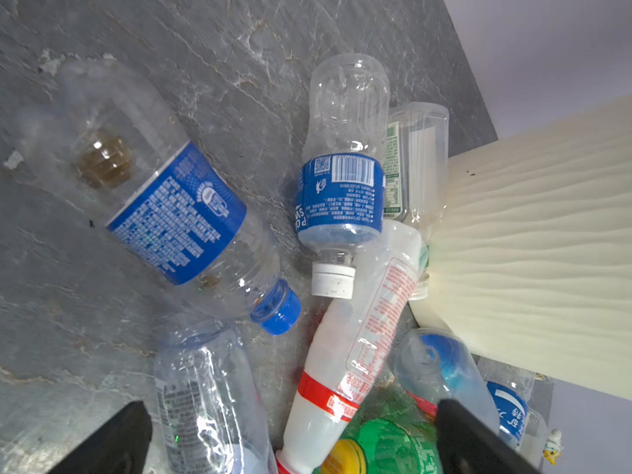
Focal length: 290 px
1. Suppose the picture is drawn on a screen starting at its top row. Which shows up first, the white cap at x=334, y=276 or the green bottle at x=385, y=465?
The white cap
2. For 'the gripper does not have the green bottle at x=385, y=465 on its ___ side' to be inaccurate in the camera view, which word goes in the blank, right or left?
Right
